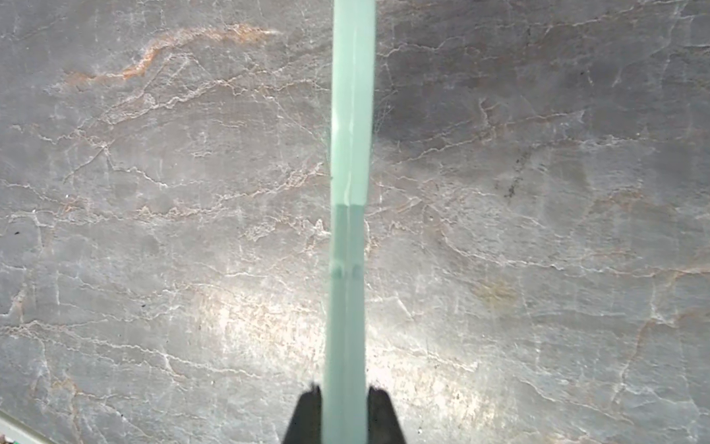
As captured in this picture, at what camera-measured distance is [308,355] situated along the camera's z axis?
27.5 cm

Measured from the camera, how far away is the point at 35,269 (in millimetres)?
331

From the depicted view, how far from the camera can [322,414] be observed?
88mm

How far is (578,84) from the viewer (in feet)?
0.729

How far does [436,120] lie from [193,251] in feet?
0.568

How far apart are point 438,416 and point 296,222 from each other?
0.420 ft

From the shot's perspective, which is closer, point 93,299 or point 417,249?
point 417,249

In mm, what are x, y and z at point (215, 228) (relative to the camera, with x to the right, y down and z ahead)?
(-90, 2, 286)

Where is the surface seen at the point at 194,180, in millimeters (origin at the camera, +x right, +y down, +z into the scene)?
(-105, -27, 286)

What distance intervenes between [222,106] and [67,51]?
0.138m

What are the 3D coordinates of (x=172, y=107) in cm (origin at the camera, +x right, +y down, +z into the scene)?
(-12.2, -7.3, 28.6)

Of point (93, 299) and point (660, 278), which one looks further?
point (93, 299)

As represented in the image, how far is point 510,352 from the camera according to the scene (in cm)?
24.4

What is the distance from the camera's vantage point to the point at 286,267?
0.900 ft

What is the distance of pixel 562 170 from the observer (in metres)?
0.228

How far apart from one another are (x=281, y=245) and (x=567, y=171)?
0.537ft

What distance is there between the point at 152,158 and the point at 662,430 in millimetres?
319

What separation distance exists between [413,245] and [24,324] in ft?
0.990

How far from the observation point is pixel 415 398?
260mm

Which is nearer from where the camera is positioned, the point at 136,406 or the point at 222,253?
the point at 222,253

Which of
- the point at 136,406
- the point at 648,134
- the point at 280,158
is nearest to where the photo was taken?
the point at 648,134

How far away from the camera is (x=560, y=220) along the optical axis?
0.231 metres

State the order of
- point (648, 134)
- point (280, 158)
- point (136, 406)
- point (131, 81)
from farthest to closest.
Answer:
point (136, 406) > point (131, 81) > point (280, 158) > point (648, 134)
